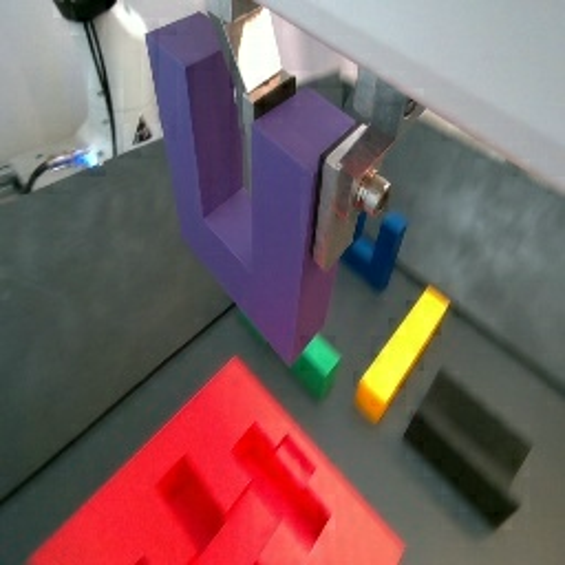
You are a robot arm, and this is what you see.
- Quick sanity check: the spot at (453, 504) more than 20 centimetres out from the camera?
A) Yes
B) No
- A) Yes
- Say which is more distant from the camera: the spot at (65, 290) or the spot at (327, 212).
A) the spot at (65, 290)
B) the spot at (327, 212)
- A) the spot at (65, 290)
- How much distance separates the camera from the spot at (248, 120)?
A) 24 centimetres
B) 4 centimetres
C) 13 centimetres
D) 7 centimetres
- C) 13 centimetres
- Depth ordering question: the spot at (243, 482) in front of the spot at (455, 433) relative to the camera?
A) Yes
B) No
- A) Yes
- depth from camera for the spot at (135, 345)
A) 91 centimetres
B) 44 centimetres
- B) 44 centimetres
